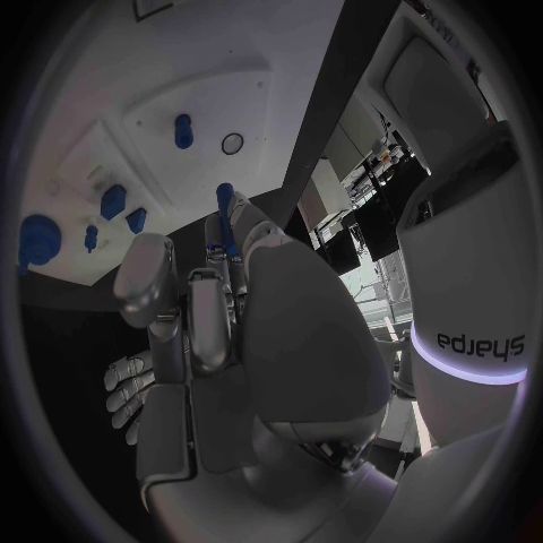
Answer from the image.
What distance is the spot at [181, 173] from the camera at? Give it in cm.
~12.4 cm

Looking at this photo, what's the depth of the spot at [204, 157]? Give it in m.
~0.123 m

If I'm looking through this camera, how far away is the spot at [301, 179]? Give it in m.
~0.256 m

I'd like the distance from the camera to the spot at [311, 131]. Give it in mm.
~159 mm

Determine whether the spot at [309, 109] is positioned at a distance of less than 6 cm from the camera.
no

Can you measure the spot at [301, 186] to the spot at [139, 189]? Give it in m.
~0.266 m

